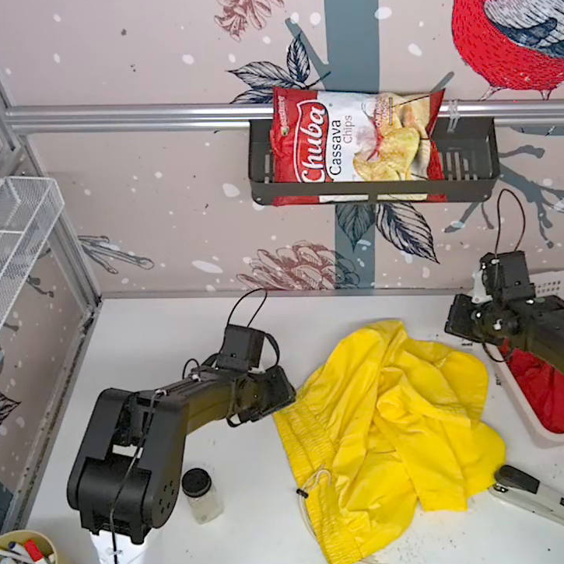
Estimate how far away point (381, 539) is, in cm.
85.8
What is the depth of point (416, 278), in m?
1.279
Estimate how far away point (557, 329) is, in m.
0.705
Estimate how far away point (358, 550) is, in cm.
85.0
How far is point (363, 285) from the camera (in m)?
1.290
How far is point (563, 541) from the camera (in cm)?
89.4
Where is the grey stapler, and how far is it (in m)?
(509, 482), 0.904 m
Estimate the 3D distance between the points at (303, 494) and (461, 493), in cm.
25.3
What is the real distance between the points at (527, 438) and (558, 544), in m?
0.182
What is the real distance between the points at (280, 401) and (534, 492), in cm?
43.0
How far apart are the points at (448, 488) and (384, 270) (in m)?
0.539
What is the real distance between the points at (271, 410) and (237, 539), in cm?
21.1
